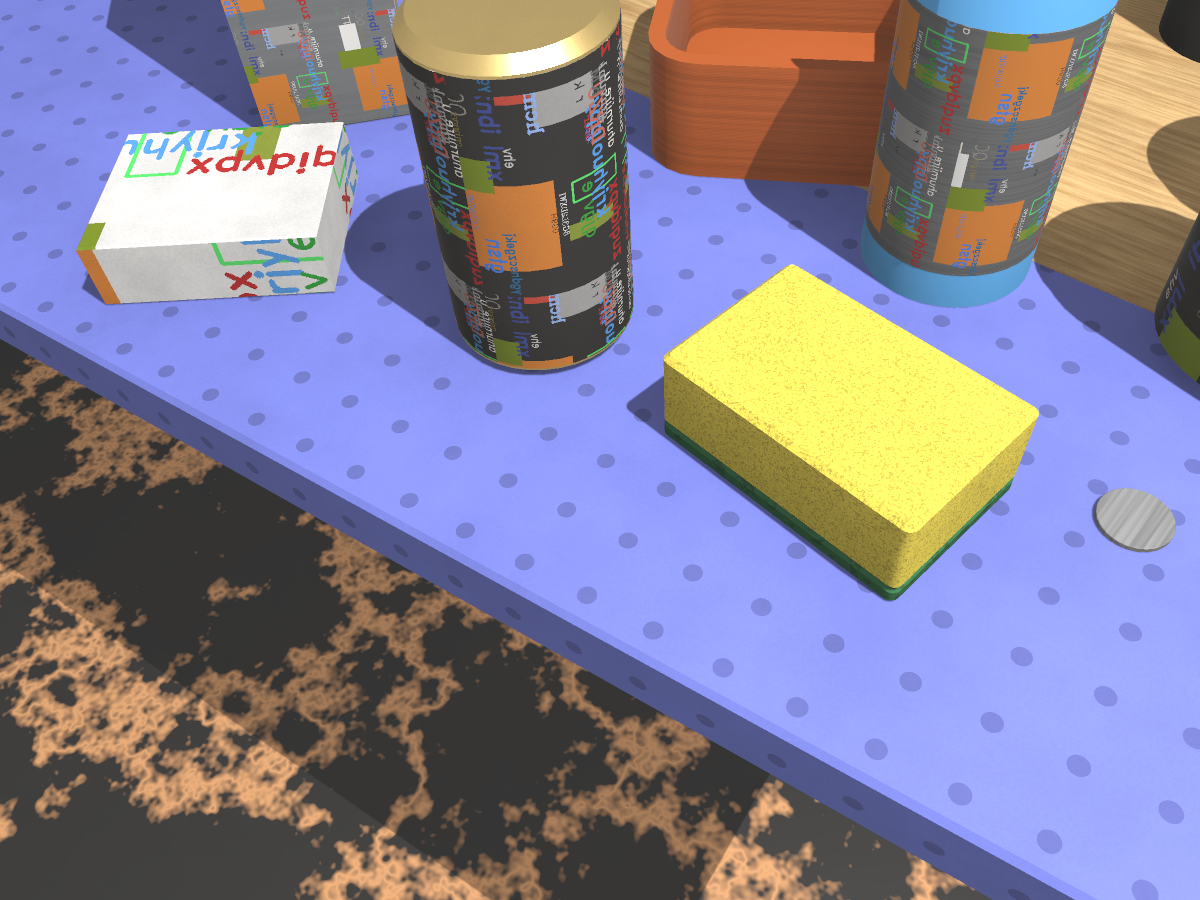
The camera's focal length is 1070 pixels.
[request] I want to know how far the sponge seen at column 845, row 426 is from the camera.
[reply] 12.1 in.
[request] If you measured straight from the bin seen at column 770, row 95 to the sponge seen at column 845, row 426 with a ruler, what would you get?
[reply] 6.6 in.
[request] closer to camera: the box seen at column 223, row 214 or the can seen at column 524, row 170?
[reply] The can.
[request] Distance of the bin seen at column 770, row 95 from the lens?
[reply] 16.2 in.
